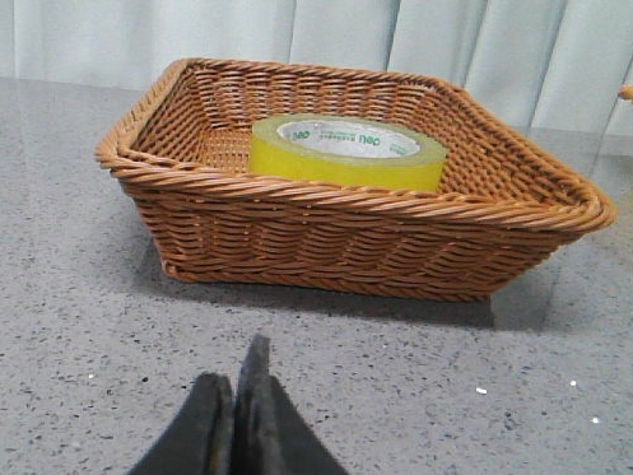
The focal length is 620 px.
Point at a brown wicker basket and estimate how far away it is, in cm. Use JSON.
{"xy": [345, 237], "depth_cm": 28.5}
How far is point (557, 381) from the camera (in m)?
0.272
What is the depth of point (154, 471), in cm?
8.0
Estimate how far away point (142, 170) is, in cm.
26.4
